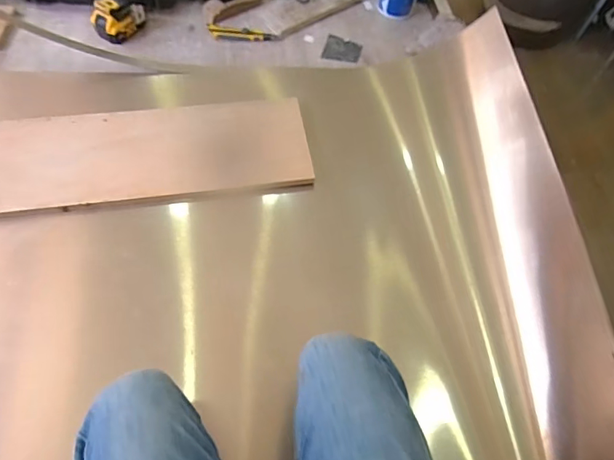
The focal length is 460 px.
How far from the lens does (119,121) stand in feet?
3.34

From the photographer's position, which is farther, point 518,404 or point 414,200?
point 414,200

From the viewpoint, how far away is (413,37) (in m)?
1.29

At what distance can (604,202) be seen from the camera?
1.48 metres

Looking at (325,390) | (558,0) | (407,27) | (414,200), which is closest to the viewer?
(325,390)

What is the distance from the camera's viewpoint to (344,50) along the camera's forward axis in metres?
1.24

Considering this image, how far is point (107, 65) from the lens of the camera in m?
1.18

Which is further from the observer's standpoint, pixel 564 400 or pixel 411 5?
pixel 411 5

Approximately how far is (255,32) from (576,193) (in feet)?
3.78

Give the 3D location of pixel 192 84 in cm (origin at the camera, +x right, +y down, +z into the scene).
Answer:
(-30.0, -38.2, 120.5)

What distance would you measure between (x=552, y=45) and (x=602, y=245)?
742 mm

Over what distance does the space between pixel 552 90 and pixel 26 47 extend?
5.449ft

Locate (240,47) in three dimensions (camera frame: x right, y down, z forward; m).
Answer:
(-0.171, -0.466, 1.172)

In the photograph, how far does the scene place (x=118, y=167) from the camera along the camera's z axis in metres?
0.97

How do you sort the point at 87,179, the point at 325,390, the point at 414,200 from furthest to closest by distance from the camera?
the point at 87,179 → the point at 414,200 → the point at 325,390

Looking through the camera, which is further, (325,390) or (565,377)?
(565,377)

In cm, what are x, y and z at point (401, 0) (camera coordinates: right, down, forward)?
(25.6, -62.2, 124.5)

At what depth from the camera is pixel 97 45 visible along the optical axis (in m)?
1.19

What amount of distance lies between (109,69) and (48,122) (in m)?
0.25

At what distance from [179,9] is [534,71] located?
123.9cm

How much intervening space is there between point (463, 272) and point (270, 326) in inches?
28.78

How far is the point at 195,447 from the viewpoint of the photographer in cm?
51.1

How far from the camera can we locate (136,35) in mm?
1217
